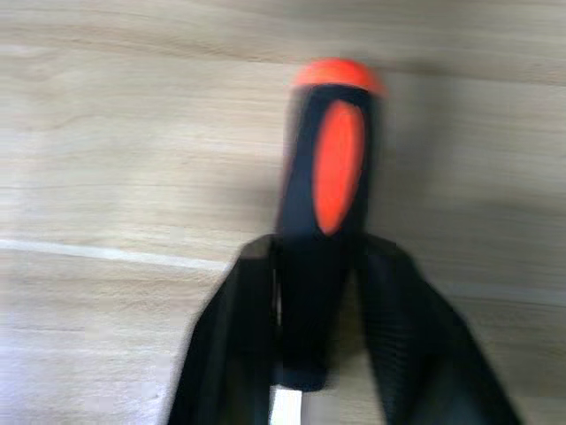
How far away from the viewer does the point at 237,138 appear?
118mm

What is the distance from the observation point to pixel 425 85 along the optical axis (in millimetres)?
115

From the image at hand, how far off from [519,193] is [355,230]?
0.06m

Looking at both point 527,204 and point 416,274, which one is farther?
point 527,204

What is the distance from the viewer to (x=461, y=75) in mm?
116

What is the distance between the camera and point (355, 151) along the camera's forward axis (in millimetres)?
87

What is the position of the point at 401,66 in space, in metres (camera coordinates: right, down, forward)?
(0.040, -0.050, 0.117)

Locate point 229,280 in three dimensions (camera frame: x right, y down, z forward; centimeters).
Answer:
(-1.1, 1.4, 7.4)

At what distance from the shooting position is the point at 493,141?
112mm

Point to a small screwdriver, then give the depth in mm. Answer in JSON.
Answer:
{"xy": [332, 167], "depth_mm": 87}

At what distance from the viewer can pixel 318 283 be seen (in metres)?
0.09

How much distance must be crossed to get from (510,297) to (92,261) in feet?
0.43

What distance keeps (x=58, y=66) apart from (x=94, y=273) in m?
0.08

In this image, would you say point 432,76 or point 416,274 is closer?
point 416,274

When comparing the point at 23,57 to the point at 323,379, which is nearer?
the point at 323,379

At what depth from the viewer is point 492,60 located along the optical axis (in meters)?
0.12

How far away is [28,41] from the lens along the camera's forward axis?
0.422 ft

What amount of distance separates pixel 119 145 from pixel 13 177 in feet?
0.13
